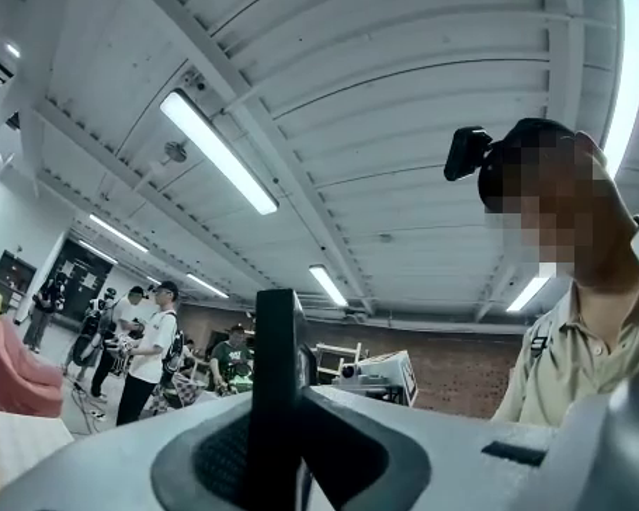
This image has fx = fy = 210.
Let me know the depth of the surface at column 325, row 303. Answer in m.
Roughly 4.282 m from the viewpoint.
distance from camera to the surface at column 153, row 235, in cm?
Depth: 348.1 cm.
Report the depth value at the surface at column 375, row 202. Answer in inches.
The surface at column 375, row 202 sits about 81.6 in away.
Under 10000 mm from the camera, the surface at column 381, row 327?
Yes.
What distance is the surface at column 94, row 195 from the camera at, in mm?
Close to 2511 mm.
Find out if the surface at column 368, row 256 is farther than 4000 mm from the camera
No.
